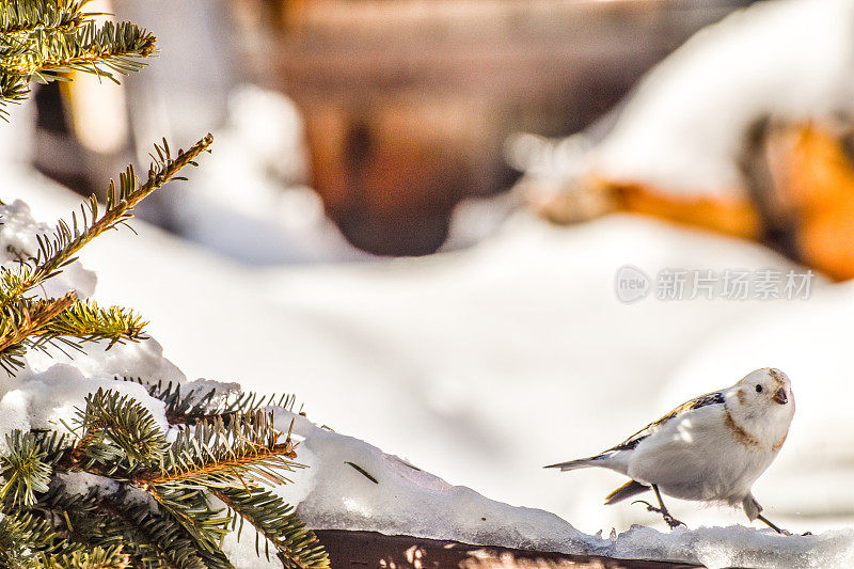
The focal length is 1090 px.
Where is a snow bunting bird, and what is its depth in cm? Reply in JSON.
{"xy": [706, 446], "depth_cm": 67.2}
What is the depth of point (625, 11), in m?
0.933
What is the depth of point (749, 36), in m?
0.903
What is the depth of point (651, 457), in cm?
69.0
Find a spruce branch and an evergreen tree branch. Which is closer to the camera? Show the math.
Spruce branch: at (209, 402), depth ≈ 65.1 cm
Evergreen tree branch: at (227, 454), depth ≈ 54.0 cm
Comparison: 54.0 < 65.1
Closer: evergreen tree branch
